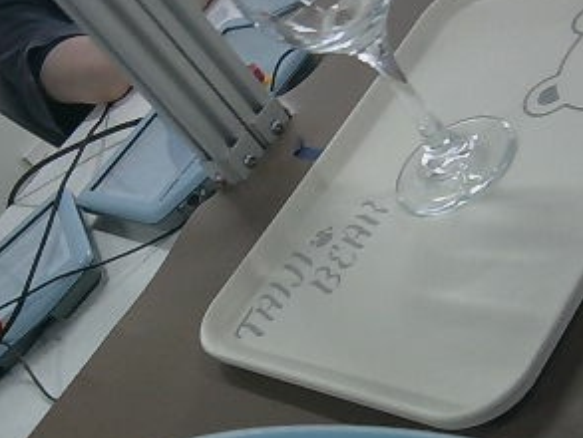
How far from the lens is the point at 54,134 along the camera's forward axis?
1408 millimetres

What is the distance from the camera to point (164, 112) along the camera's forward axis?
1.997 ft

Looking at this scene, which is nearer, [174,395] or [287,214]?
[174,395]

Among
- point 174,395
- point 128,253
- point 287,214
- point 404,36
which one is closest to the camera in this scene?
point 174,395

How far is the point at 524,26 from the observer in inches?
21.84

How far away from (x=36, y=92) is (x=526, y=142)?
996 mm

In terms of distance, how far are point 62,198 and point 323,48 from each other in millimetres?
659

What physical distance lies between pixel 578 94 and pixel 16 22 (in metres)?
1.037

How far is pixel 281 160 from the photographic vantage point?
61.6 cm

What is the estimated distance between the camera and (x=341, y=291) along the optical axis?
480 millimetres

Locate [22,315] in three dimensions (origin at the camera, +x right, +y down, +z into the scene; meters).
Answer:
(-0.262, 0.094, 0.893)

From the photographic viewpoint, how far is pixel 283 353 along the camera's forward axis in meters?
0.465

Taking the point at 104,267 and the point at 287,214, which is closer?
the point at 287,214

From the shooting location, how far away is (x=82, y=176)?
108.8 centimetres

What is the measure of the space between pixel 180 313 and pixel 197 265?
0.039 meters

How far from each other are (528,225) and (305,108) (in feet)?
0.827

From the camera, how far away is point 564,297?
15.04 inches

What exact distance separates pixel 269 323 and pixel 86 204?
21.66 inches

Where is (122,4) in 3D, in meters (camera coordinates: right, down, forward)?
(-0.102, -0.129, 0.566)

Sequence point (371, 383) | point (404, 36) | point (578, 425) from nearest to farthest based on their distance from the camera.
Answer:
point (578, 425)
point (371, 383)
point (404, 36)

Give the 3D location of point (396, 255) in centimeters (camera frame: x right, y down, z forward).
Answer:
(5.4, 1.9, 47.3)

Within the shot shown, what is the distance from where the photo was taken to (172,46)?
1.926 ft
